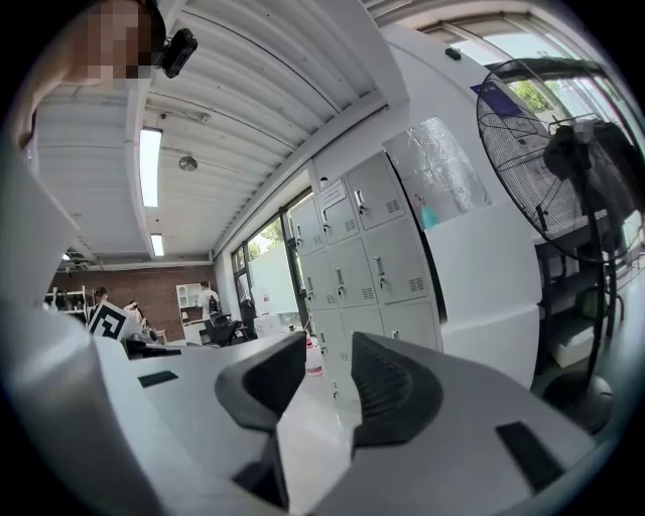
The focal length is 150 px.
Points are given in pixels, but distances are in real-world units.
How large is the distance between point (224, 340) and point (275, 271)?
57.45 inches

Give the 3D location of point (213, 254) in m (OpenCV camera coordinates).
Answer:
(-3.604, -0.147, 4.198)

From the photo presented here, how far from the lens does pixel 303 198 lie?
90.40 inches

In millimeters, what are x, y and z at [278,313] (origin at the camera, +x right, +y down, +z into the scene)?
(-944, 1083, 2838)

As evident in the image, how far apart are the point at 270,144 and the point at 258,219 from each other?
1.478 metres

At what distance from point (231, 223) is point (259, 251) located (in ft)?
3.127

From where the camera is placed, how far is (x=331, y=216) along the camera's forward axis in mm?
1065

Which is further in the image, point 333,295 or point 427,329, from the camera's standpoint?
point 333,295

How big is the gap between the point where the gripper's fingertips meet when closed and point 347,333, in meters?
1.025

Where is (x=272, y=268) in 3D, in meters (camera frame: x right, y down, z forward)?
(-1.049, 0.185, 2.868)

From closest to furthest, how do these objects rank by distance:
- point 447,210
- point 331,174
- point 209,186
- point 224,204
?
1. point 447,210
2. point 331,174
3. point 209,186
4. point 224,204

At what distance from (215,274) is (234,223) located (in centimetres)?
241.8

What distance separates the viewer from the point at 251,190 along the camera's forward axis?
232.9 centimetres

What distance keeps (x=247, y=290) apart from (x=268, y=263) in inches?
49.43

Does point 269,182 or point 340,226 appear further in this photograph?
point 269,182

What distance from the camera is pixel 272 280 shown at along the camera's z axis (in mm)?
2895

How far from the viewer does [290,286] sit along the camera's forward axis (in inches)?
100.33

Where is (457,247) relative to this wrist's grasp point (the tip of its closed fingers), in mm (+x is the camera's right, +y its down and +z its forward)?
(607, -107, 468)

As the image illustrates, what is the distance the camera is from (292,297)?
253.0 cm

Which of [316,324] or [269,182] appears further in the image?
[269,182]

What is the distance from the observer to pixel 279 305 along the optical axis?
9.155ft

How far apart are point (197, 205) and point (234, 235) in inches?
48.27

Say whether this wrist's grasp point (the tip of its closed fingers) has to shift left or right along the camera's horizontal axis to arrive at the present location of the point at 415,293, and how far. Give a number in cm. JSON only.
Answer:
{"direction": "right", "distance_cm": 48.4}

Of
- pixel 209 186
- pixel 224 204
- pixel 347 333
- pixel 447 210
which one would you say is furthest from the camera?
pixel 224 204

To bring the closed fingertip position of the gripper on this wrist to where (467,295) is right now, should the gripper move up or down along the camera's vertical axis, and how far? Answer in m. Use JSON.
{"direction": "down", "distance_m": 0.116}

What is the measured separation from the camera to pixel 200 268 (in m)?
3.992

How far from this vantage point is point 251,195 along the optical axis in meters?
2.423
